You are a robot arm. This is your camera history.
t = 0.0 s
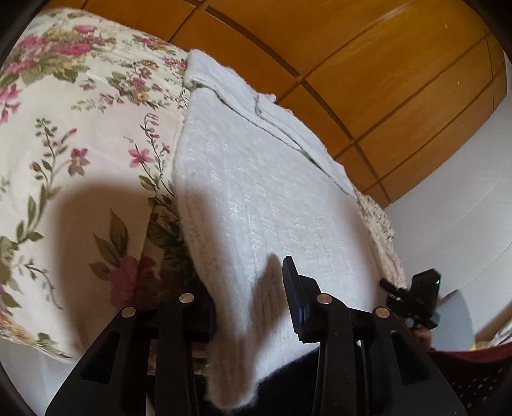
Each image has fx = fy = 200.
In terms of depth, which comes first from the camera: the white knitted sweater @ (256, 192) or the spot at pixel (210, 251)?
The spot at pixel (210, 251).

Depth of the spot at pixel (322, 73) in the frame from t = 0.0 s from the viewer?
49.7cm.

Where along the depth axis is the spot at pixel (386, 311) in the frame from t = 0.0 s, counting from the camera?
6.1cm.

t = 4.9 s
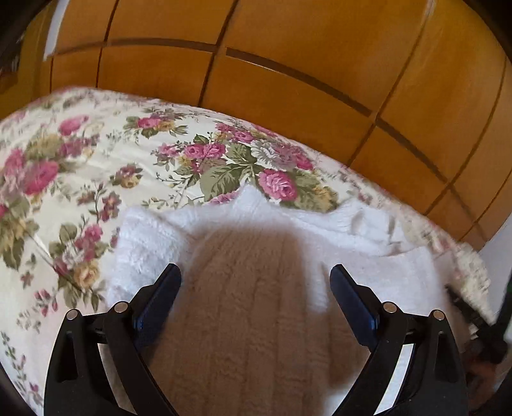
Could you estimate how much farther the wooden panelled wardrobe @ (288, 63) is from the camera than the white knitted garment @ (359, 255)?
15.1cm.

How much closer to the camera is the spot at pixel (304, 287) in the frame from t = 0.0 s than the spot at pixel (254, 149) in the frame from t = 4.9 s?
18.2cm.

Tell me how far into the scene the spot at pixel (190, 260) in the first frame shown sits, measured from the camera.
10.5cm.

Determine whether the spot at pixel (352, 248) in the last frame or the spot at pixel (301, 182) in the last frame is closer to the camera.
The spot at pixel (352, 248) in the last frame.

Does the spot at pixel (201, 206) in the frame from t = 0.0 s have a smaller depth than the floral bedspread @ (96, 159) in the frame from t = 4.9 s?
Yes.

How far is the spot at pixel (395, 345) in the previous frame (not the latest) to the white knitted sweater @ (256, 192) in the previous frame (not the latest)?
14.6cm.

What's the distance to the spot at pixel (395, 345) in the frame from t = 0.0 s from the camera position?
4.6cm.

